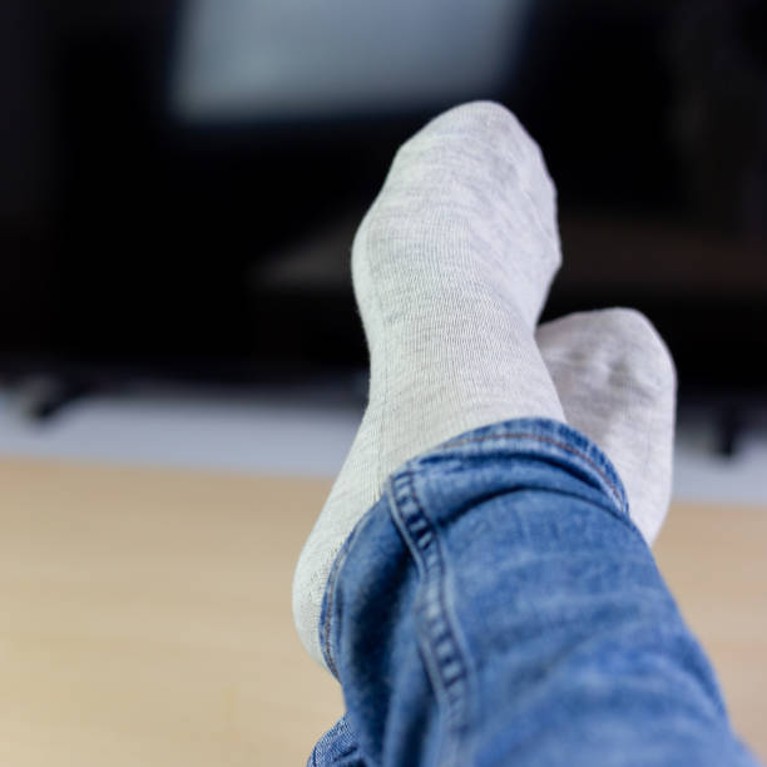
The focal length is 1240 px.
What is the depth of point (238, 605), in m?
0.582
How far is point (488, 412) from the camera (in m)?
0.401
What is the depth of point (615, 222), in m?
0.686
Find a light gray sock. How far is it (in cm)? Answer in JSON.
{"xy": [444, 313], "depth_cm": 46.7}
